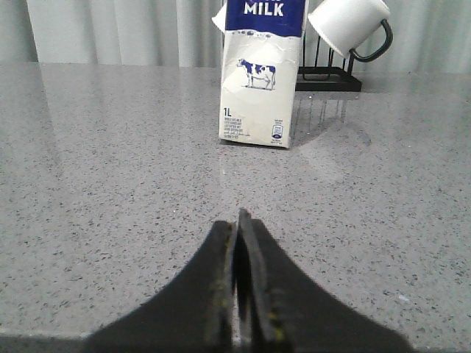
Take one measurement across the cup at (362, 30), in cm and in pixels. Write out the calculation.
Real size ~ 10.6 cm
Edge pixels: (316, 30), (391, 30)
Apparent size = 391 - 316 = 75 px
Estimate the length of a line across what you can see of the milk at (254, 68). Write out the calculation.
Real size ~ 7.1 cm
Edge pixels: (222, 65), (296, 74)
Apparent size = sqrt((296 - 222)**2 + (74 - 65)**2) = 75 px
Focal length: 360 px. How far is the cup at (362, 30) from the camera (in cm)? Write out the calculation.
Depth = focal length * real size / apparent size = 360 * 10.6 / 75 = 50.9 cm
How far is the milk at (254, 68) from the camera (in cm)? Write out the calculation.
Depth = focal length * real size / apparent size = 360 * 7.1 / 75 = 34.1 cm
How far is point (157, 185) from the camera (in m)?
0.301
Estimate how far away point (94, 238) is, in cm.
23.7
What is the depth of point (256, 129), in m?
0.365
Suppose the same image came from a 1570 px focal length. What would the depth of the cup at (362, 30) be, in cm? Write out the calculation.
Depth = focal length * real size / apparent size = 1570 * 10.6 / 75 = 221.9 cm
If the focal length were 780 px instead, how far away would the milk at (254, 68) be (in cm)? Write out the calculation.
Depth = focal length * real size / apparent size = 780 * 7.1 / 75 = 73.8 cm
